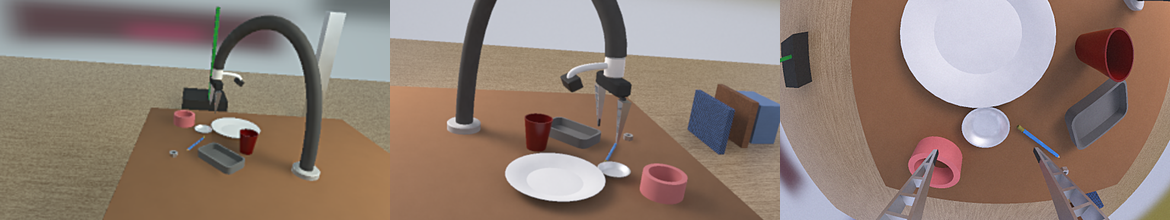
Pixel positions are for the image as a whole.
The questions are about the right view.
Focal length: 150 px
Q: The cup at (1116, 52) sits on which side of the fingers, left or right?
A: That's right.
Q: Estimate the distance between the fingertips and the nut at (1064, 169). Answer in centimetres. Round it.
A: Roughly 28 centimetres.
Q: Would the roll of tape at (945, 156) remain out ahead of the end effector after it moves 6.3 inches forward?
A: No.
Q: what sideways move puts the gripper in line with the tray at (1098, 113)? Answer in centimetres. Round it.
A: Roughly 25 centimetres to the right.
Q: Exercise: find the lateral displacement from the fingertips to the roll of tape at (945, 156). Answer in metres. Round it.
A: About 0.06 metres to the left, I think.
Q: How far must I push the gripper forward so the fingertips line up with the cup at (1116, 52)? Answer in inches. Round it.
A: Around 2 inches forward.
